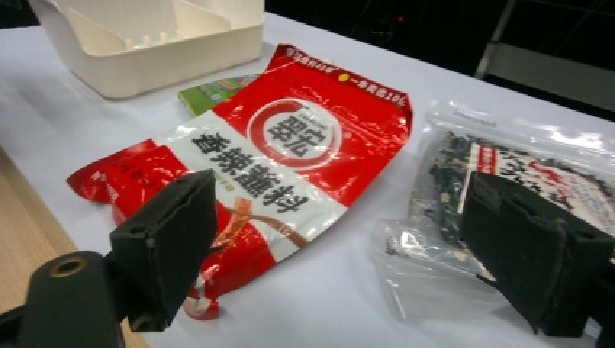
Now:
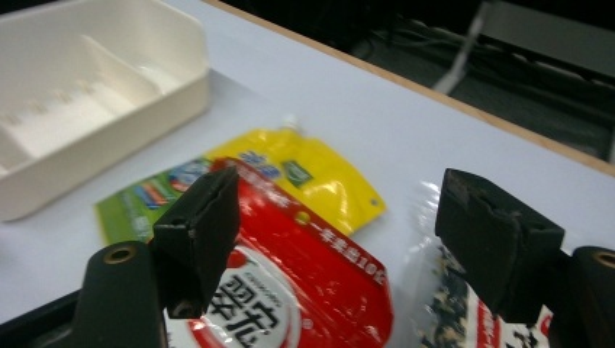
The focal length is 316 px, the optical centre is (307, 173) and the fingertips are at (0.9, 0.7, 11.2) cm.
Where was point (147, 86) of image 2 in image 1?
[220, 21]
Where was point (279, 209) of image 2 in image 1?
[325, 74]
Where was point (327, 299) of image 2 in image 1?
[362, 122]
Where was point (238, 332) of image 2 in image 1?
[293, 148]
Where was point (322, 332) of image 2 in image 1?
[360, 139]
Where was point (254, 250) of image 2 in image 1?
[305, 99]
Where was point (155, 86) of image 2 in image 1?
[227, 21]
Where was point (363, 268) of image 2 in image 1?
[389, 99]
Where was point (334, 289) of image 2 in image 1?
[367, 116]
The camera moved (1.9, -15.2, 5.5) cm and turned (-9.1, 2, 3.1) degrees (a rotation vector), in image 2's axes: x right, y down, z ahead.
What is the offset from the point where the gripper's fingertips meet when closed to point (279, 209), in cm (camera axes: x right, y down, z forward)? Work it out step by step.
In image 1: (325, 74)
Lens distortion: small
Corrected for the turn = (325, 74) rotated by (9.1, -2, -3.1) degrees = (308, 15)
Shift in y = 15 - 209 = -194 px
Pixels from centre = 15 - 173 = -158 px
Depth = (focal length * move down - pixels from centre * move ahead) / shift = (316 * (-15.2) - (-158) * 5.5) / (-194) = (-4803.2 - (-869)) / (-194) = -3934.2 / (-194) = 20.3 cm
Right of the camera = (x - centre x) * depth / focal length = (279 - 307) * 20.3 / 316 = -1.8 cm
Down from the camera = (y - centre y) * depth / focal length = (209 - 173) * 20.3 / 316 = 2.3 cm
From the fingertips = (right, down, depth) - fingertips = (-1.8, 2.3, 20.3) - (0.9, 0.7, 11.2) = (-2.7, 1.6, 9.1) cm
If I closed now, would that point be between the fingertips? no
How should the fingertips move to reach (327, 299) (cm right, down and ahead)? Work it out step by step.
In image 1: (362, 122)
Lens distortion: small
Corrected for the turn = (362, 122) rotated by (9.1, -2, -3.1) degrees = (348, 66)
Shift in y = 66 - 299 = -233 px
Pixels from centre = 66 - 173 = -107 px
Depth = (focal length * move down - pixels from centre * move ahead) / shift = (316 * (-15.2) - (-107) * 5.5) / (-233) = (-4803.2 - (-588.5)) / (-233) = -4214.7 / (-233) = 18.1 cm
Right of the camera = (x - centre x) * depth / focal length = (327 - 307) * 18.1 / 316 = 1.1 cm
Down from the camera = (y - centre y) * depth / focal length = (299 - 173) * 18.1 / 316 = 7.2 cm
From the fingertips = (right, down, depth) - fingertips = (1.1, 7.2, 18.1) - (0.9, 0.7, 11.2) = (0.2, 6.5, 6.9) cm
If I closed now, would that point be between the fingertips? no
